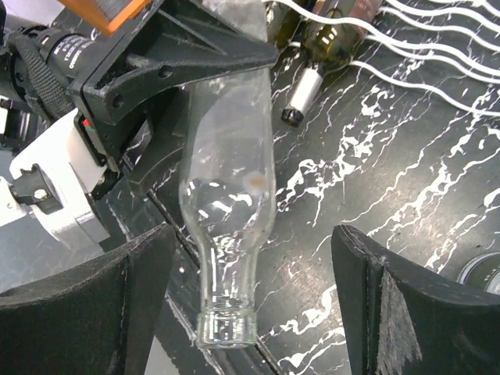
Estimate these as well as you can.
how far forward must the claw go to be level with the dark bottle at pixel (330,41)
31.9 cm.

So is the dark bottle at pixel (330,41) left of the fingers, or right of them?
Right.

